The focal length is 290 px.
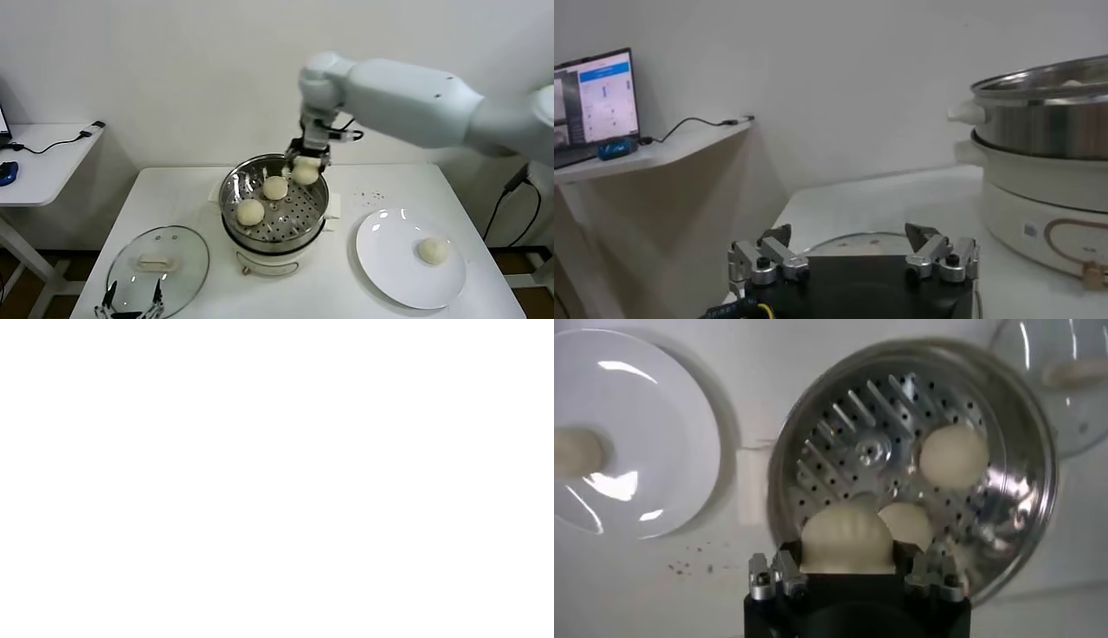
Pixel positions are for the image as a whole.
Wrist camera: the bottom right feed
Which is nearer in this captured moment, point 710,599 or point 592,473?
point 592,473

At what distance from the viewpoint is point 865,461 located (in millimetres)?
343

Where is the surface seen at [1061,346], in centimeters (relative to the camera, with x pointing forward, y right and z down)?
(47.7, 38.1, -22.6)

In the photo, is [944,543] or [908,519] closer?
[908,519]

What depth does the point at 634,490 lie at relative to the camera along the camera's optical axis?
1.561 feet

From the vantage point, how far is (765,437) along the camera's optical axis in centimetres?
47.5

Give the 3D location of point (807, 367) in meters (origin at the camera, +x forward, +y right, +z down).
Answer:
(0.455, -0.043, -0.180)

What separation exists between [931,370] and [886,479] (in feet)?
0.435

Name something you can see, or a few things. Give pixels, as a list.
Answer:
- baozi (847, 540)

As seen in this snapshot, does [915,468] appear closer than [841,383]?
No

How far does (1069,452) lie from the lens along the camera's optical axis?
52.1 centimetres

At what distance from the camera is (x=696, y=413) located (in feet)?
1.447

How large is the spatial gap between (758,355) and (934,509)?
1.139 ft

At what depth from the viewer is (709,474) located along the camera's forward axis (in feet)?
1.517

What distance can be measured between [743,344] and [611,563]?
0.447m

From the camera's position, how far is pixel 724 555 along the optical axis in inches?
20.52

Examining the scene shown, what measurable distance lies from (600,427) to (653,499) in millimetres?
136

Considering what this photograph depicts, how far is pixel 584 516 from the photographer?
0.476 metres
